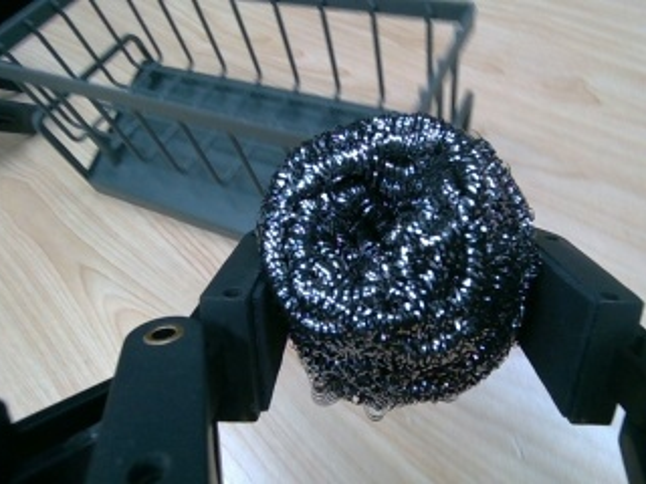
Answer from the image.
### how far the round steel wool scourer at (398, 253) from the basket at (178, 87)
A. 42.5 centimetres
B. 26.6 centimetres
B

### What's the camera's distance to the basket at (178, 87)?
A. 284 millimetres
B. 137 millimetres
A

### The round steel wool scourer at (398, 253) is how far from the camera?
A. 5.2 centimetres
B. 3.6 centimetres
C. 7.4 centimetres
C

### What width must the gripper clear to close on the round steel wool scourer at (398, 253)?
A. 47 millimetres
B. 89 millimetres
A

